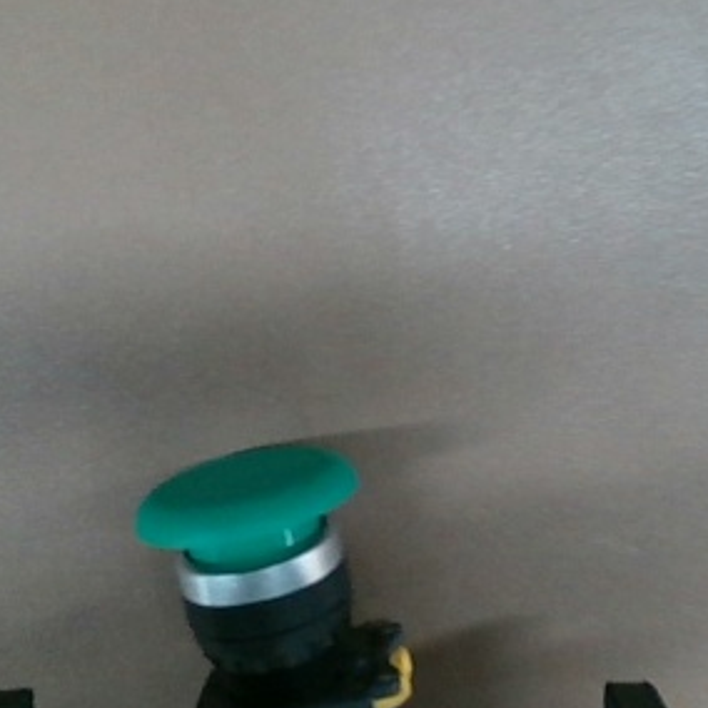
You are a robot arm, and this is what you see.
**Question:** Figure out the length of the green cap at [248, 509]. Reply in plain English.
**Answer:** Around 4 centimeters long.

